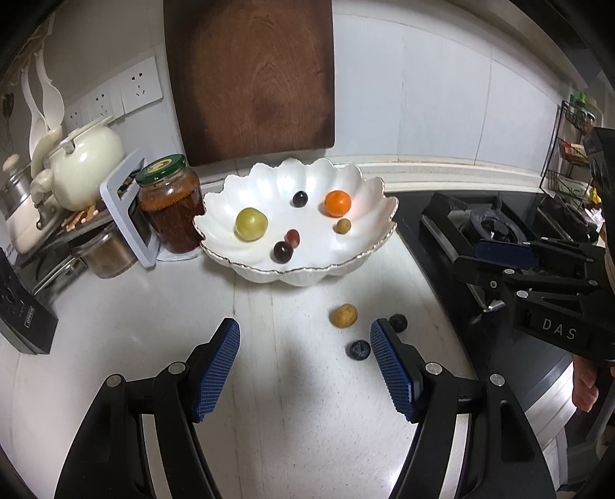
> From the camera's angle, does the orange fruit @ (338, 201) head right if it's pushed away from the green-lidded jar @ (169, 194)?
yes
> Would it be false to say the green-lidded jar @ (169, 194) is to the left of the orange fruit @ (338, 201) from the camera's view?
no
